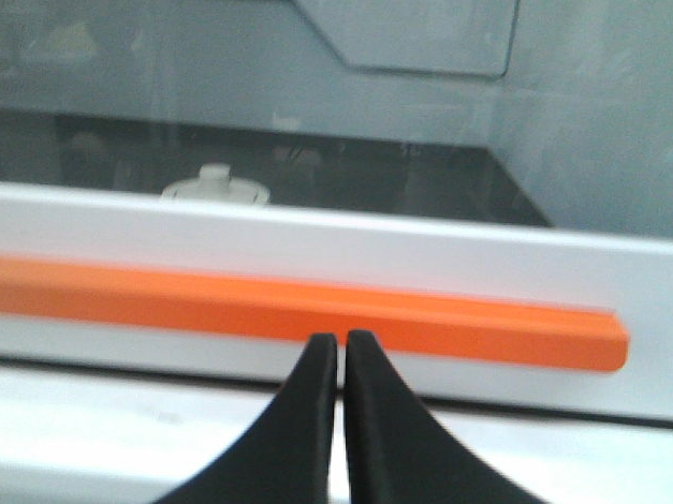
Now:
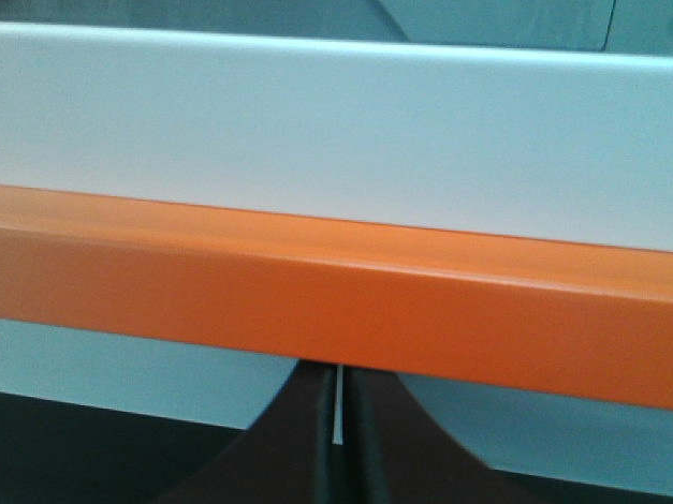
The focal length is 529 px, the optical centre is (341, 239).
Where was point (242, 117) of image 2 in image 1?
[268, 236]
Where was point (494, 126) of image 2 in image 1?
[372, 242]
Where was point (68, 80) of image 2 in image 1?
[190, 219]
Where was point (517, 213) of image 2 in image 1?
[383, 275]
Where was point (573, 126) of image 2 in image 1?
[401, 243]
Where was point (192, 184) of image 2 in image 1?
[244, 262]
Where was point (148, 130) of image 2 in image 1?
[225, 240]
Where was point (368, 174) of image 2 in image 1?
[322, 259]
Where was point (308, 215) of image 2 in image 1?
[296, 275]
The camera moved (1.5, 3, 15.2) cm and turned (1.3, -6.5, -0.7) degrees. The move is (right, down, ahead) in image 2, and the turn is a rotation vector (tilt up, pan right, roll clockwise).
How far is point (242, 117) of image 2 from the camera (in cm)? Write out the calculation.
Same point in image 1: (268, 236)
Lens distortion: small
Corrected for the turn = (268, 236) rotated by (-1.3, 6.5, 0.7) degrees = (328, 247)
Disparity in y = 247 - 117 = 130 px
Pixels from centre = 247 - 239 = 8 px
Depth = (focal length * move down - pixels from centre * move ahead) / disparity = (529 * 3 - 8 * 15.2) / 130 = (1587 - 121.6) / 130 = 1465.4 / 130 = 11.3 cm
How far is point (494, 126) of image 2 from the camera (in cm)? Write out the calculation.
Same point in image 1: (372, 242)
Lens distortion: small
Corrected for the turn = (372, 242) rotated by (-1.3, 6.5, 0.7) degrees = (433, 255)
Disparity in y = 255 - 126 = 129 px
Pixels from centre = 255 - 239 = 16 px
Depth = (focal length * move down - pixels from centre * move ahead) / disparity = (529 * 3 - 16 * 15.2) / 129 = (1587 - 243.2) / 129 = 1343.8 / 129 = 10.4 cm
